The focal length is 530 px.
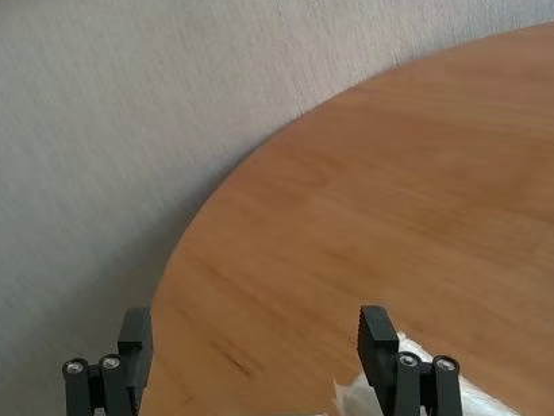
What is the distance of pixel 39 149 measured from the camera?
0.459 meters

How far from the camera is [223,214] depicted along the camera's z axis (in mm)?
465

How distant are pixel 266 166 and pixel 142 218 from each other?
141 mm

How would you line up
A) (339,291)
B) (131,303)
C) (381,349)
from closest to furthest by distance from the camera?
(381,349), (339,291), (131,303)

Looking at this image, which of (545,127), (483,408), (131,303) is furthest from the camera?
(131,303)

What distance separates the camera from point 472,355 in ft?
0.951

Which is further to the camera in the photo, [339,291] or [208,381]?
[339,291]

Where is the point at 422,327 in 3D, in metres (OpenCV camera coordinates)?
(0.081, 0.067, 0.312)

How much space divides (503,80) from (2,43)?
1.432ft

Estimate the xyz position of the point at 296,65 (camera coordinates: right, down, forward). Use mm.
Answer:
(19, -146, 537)

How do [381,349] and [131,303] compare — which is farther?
[131,303]

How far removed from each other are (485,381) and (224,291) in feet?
0.589

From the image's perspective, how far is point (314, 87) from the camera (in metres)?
0.557

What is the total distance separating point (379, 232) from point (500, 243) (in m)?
0.078

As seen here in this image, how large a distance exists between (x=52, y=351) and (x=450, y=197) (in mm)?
429

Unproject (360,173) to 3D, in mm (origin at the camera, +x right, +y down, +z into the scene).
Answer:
(68, -29, 447)

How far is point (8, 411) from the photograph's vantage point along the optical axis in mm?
561

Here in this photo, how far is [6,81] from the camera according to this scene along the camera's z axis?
42.2 centimetres

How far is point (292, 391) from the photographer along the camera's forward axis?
30.5 centimetres

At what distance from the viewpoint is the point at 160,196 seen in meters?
0.532

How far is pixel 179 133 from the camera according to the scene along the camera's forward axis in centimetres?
51.2

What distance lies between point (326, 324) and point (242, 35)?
29.4cm

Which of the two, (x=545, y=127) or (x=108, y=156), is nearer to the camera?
(x=545, y=127)
